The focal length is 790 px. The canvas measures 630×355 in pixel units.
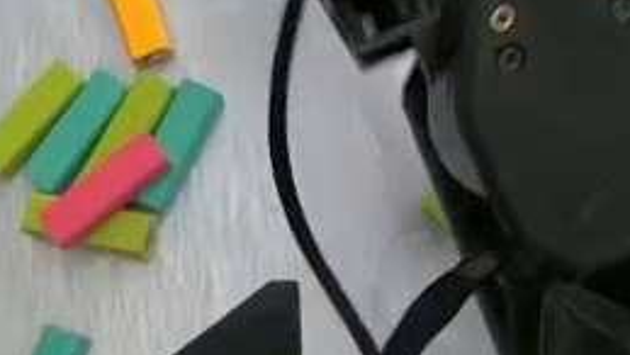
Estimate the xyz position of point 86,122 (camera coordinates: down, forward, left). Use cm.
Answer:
(-3.2, 46.3, 13.2)

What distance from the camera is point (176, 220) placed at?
45.7cm

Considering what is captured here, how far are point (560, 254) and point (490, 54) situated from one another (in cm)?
4.8

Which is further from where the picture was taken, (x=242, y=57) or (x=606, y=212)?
(x=242, y=57)

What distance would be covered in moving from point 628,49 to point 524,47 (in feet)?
0.08

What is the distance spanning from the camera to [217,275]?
17.51 inches

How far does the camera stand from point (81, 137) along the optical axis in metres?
0.46

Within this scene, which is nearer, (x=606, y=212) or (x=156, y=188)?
(x=606, y=212)

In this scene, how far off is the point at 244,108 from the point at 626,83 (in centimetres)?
31.4

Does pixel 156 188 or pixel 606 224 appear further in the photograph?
pixel 156 188

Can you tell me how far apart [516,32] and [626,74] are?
2.6cm

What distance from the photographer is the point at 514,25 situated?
0.18 m

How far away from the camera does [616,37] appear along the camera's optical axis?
0.18m

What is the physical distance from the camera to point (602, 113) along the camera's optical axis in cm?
17.5

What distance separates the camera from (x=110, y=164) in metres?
0.44

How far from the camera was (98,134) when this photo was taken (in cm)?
46.6

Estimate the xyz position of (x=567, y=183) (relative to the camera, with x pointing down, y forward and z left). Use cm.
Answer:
(0.1, 17.4, -5.7)

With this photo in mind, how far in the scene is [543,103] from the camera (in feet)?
0.58

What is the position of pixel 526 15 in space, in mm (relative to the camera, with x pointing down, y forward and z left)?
(-37, 179, -49)

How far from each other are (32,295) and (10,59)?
152mm

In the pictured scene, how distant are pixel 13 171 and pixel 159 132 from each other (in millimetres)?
98
